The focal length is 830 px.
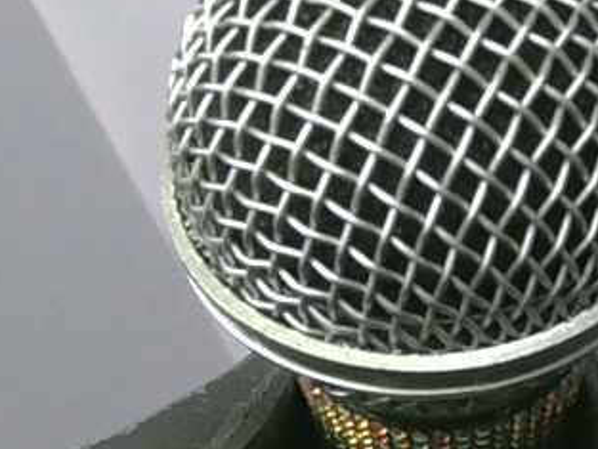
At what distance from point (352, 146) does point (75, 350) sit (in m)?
0.76

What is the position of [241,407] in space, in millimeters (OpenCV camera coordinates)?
(-6, 21, 99)

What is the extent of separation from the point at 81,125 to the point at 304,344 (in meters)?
0.79

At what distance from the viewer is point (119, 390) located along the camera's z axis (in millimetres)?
827

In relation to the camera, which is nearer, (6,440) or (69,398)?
(6,440)

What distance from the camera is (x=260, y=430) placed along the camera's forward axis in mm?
96

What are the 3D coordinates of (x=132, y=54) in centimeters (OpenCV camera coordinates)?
(-14.8, -15.9, 82.5)

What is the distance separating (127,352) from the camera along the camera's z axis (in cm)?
84.1

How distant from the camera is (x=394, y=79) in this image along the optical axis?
0.228ft

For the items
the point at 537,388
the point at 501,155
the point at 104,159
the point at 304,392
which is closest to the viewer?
the point at 501,155

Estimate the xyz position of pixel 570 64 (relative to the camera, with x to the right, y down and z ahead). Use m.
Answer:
(0.024, -0.014, 0.069)

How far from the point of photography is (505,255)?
7.1 cm

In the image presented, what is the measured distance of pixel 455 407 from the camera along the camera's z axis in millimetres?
86

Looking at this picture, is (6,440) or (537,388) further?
(6,440)

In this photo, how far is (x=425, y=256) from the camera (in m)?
0.07

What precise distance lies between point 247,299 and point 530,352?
0.03m

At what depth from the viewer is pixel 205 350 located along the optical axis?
92.4cm

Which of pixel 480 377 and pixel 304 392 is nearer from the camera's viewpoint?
pixel 480 377

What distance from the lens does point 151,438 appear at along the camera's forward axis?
0.09 metres

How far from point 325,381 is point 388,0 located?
0.117ft

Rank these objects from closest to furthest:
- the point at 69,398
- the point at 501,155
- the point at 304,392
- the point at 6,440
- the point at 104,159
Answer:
the point at 501,155 → the point at 304,392 → the point at 6,440 → the point at 69,398 → the point at 104,159

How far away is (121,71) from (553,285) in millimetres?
804
